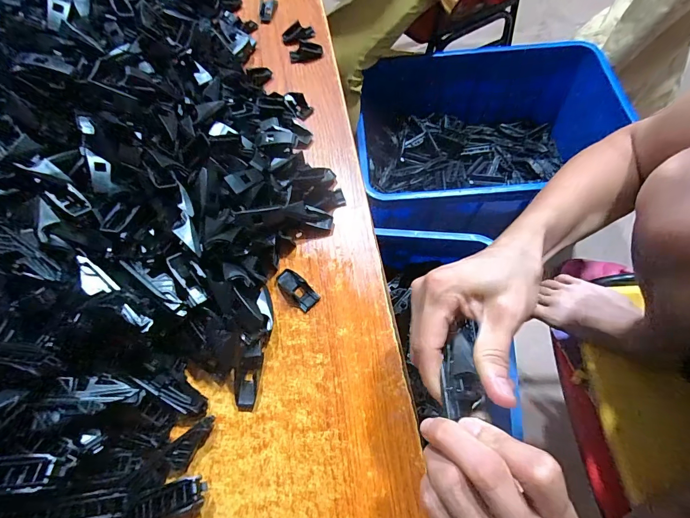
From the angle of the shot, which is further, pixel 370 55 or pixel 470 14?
pixel 470 14

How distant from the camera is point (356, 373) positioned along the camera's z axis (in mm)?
284

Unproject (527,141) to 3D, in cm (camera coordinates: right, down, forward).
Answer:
(49.8, -32.0, 96.8)

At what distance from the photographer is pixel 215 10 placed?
47.4 centimetres

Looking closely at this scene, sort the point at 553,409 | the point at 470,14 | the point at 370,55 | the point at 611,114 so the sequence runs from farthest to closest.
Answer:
1. the point at 611,114
2. the point at 470,14
3. the point at 553,409
4. the point at 370,55

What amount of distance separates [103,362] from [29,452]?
0.062 meters

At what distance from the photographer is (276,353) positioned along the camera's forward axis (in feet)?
0.966

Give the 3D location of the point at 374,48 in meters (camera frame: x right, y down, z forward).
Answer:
(0.056, -0.398, 0.673)

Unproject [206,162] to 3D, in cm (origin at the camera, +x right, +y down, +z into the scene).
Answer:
(-12.4, -8.6, 31.8)

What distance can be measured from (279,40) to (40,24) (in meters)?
0.244

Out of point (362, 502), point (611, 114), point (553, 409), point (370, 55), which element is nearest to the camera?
point (362, 502)

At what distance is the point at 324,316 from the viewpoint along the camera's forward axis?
305 mm

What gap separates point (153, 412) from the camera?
270mm

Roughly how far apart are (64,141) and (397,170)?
0.615 metres

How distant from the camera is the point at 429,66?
899 mm

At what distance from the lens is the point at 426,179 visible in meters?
0.771

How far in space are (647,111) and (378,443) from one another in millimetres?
1253

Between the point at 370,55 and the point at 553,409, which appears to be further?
the point at 553,409

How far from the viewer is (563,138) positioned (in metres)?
1.050

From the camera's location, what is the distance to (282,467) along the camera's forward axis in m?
0.259

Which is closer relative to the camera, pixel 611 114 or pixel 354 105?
pixel 354 105

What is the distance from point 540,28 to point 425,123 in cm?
94.2

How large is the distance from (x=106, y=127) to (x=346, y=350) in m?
0.278
